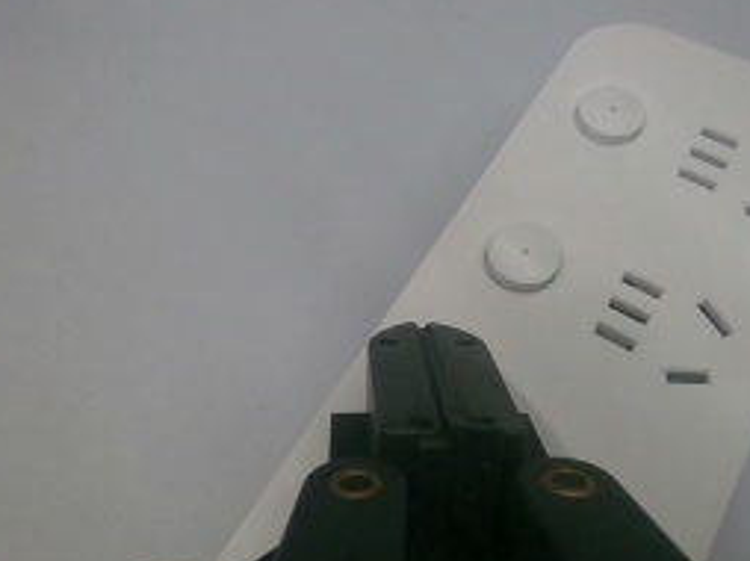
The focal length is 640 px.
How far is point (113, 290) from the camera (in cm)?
16.3
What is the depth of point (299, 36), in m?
0.199
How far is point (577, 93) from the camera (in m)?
0.144
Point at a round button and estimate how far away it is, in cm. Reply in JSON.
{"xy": [609, 116], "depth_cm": 13.8}
